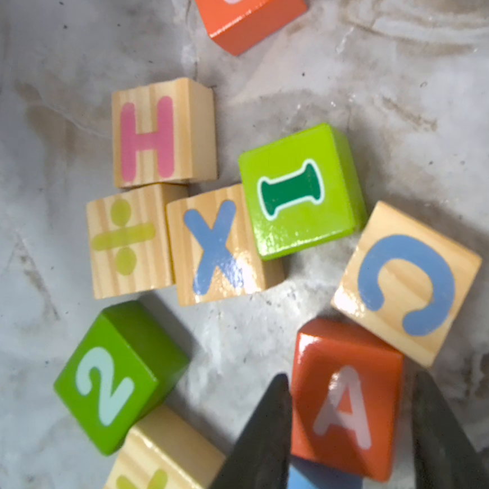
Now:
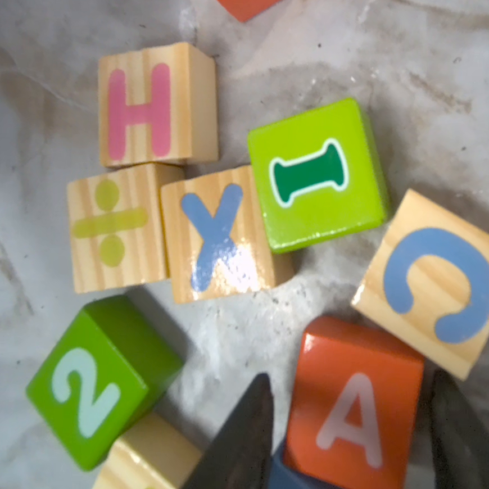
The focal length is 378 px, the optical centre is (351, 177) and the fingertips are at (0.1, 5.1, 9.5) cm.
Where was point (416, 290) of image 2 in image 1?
[386, 290]
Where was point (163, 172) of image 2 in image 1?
[169, 191]
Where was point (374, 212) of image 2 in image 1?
[346, 222]
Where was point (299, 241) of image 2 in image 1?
[283, 249]
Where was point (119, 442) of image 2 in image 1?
[134, 429]
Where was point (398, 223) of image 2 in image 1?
[369, 232]
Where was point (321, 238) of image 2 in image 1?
[303, 245]
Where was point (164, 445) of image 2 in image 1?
[173, 433]
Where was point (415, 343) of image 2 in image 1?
[386, 337]
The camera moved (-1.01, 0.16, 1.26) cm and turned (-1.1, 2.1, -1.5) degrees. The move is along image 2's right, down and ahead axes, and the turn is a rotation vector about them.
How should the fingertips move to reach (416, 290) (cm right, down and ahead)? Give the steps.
Match in image 1: (386, 290)
Lens distortion: small
Corrected for the turn = (386, 290) rotated by (1.1, -2.1, 1.5) degrees = (369, 283)
Parallax in x = 369 − 416 = -47 px
Pixels from centre = 369 − 351 = 18 px
Depth = (focal length × move right − pixels from centre × move ahead) ÷ parallax = (378 × (-1.01) − 18 × 1.26) ÷ (-47) = (-381.78 − 22.68) ÷ (-47) = -404.46 ÷ (-47) = 8.6 cm
Right of the camera ≈ 1.5 cm
Down from the camera ≈ 2.4 cm
From the fingertips = (right, down, depth) − fingertips = (1.5, 2.4, 8.6) − (0.1, 5.1, 9.5) = (1.4, -2.7, -0.9) cm
Between the fingers? no
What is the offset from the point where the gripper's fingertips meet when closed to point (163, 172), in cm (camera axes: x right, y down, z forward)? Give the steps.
Match in image 1: (169, 191)
Lens distortion: small
Corrected for the turn = (169, 191) rotated by (1.1, -2.1, 1.5) degrees = (151, 179)
Parallax in x = 151 − 163 = -12 px
Pixels from centre = 151 − 351 = -200 px
Depth = (focal length × move right − pixels from centre × move ahead) ÷ parallax = (378 × (-1.01) − (-200) × 1.26) ÷ (-12) = (-381.78 − (-252)) ÷ (-12) = -129.78 ÷ (-12) = 10.8 cm
Right of the camera = (x − centre x) × depth ÷ focal length = (163 − 351) × 10.8 ÷ 378 = -5.4 cm
Down from the camera = (y − centre y) × depth ÷ focal length = (172 − 177) × 10.8 ÷ 378 = -0.1 cm
From the fingertips = (right, down, depth) − fingertips = (-5.4, -0.1, 10.8) − (0.1, 5.1, 9.5) = (-5.5, -5.2, 1.3) cm
Between the fingers? no
